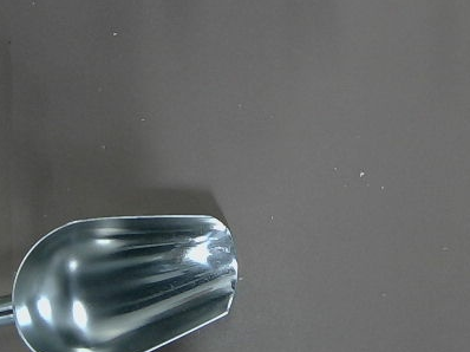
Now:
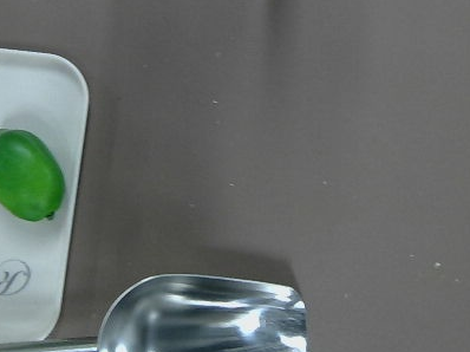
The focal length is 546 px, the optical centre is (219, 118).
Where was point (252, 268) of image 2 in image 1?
[173, 203]
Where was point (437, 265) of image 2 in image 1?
[361, 174]
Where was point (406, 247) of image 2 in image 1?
[329, 161]
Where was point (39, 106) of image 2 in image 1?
out of view
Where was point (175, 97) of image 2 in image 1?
[70, 33]
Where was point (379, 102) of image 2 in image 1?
[288, 15]
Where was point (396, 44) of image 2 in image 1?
out of view
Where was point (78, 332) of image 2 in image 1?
[1, 292]
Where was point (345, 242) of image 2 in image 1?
[266, 164]
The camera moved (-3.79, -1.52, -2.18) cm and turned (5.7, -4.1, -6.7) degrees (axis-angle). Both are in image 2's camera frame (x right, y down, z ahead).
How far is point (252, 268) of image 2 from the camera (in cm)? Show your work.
Same point in image 1: (173, 203)
Lens distortion: small
With the camera's turn undone = (173, 203) rotated by (-5.7, 4.1, 6.7) degrees = (199, 255)
Disparity in x = 199 - 252 = -53 px
Pixels from centre = 199 - 219 = -20 px
Depth = (focal length · move right - pixels from centre · move ahead) / disparity = (546 · (-3.79) - (-20) · (-2.18)) / (-53) = (-2069.34 - 43.6) / (-53) = -2112.94 / (-53) = 39.9 cm
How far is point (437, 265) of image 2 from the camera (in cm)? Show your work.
Same point in image 1: (361, 174)
Lens distortion: small
With the camera's turn undone = (361, 174) rotated by (-5.7, 4.1, 6.7) degrees = (395, 251)
Disparity in x = 395 - 437 = -42 px
Pixels from centre = 395 - 219 = 176 px
Depth = (focal length · move right - pixels from centre · move ahead) / disparity = (546 · (-3.79) - 176 · (-2.18)) / (-42) = (-2069.34 - (-383.68)) / (-42) = -1685.66 / (-42) = 40.1 cm
